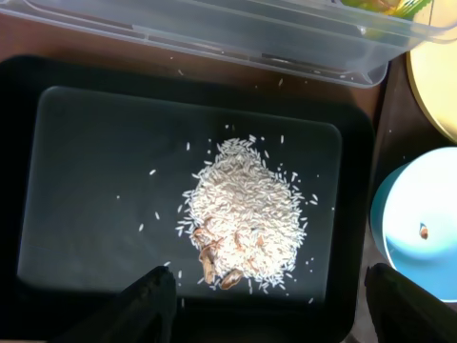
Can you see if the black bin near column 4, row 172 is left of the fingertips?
Yep.
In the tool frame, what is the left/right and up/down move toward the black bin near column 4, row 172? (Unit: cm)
Left 18.5 centimetres, down 2.3 centimetres.
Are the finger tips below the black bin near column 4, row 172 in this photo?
Yep.
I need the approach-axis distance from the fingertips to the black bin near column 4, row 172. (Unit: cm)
12.1 centimetres.
